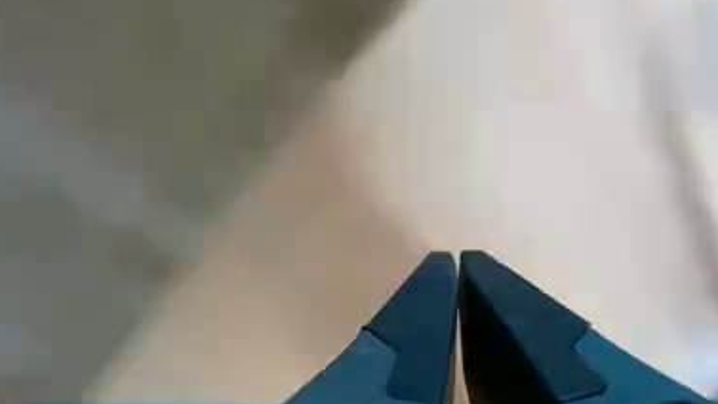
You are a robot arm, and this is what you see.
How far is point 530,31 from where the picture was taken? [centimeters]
20.6 centimeters
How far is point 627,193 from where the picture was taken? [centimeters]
23.7 centimeters
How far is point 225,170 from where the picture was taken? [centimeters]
15.8 centimeters
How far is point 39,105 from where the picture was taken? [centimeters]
13.7 centimeters
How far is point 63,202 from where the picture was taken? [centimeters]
14.1 centimeters
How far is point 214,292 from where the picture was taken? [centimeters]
15.8 centimeters
